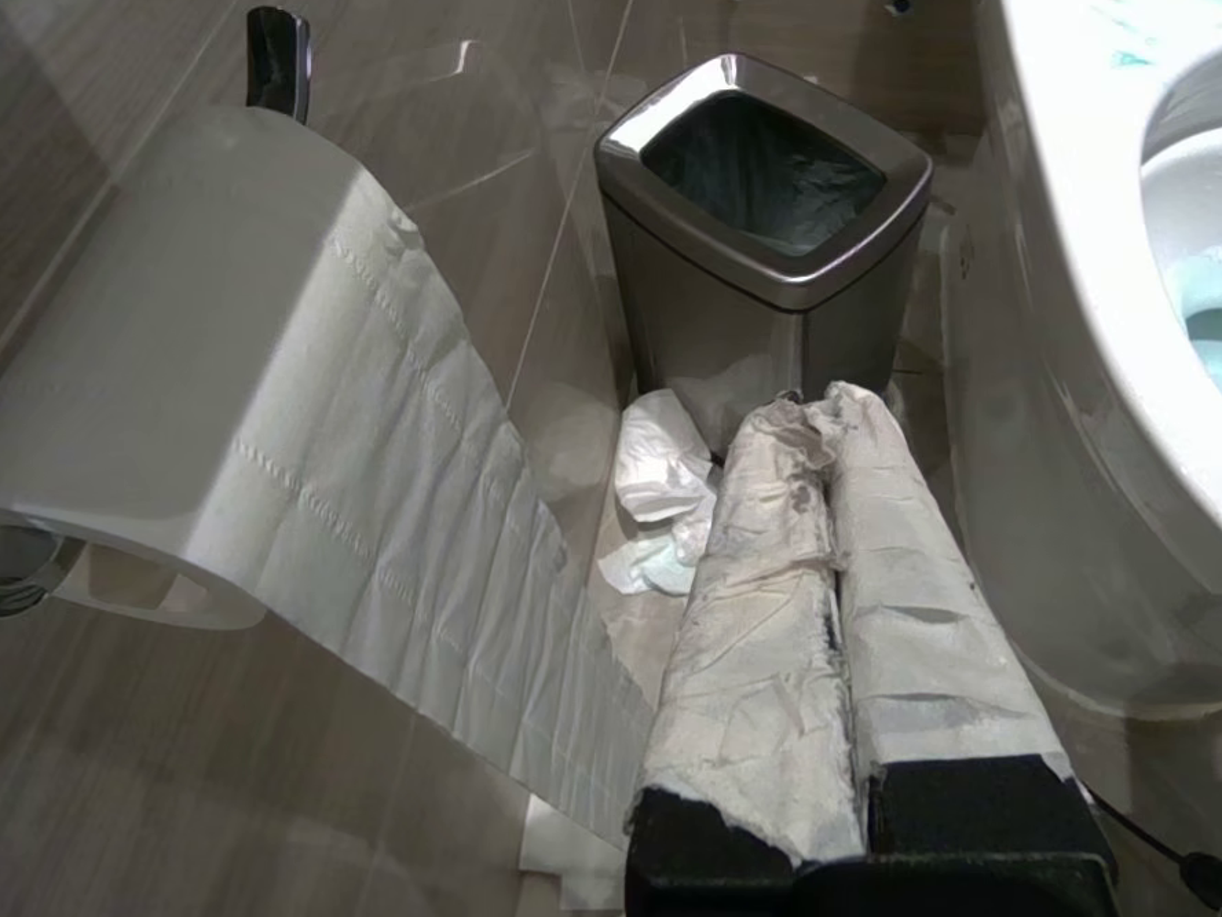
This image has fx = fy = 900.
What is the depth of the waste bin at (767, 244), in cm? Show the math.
Real size: about 24.0 cm
Endpoints: (618, 275), (923, 213)
Apparent size = sqrt((923 - 618)^2 + (275 - 213)^2) = 311 px
Distance from the camera = focal length * real size / apparent size = 900 * 24.0 / 311 = 69.5 cm
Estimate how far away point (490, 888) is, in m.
0.601
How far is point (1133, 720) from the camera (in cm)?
73.2
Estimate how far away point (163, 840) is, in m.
0.284
